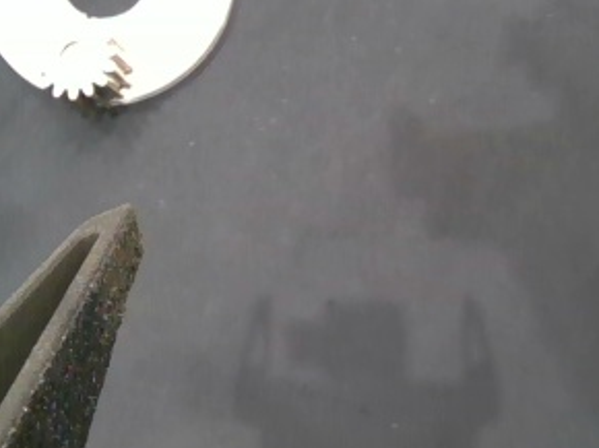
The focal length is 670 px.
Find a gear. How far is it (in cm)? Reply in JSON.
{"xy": [91, 71], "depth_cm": 33.8}
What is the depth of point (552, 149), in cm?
34.7
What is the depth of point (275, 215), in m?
0.352
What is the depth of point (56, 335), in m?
0.092
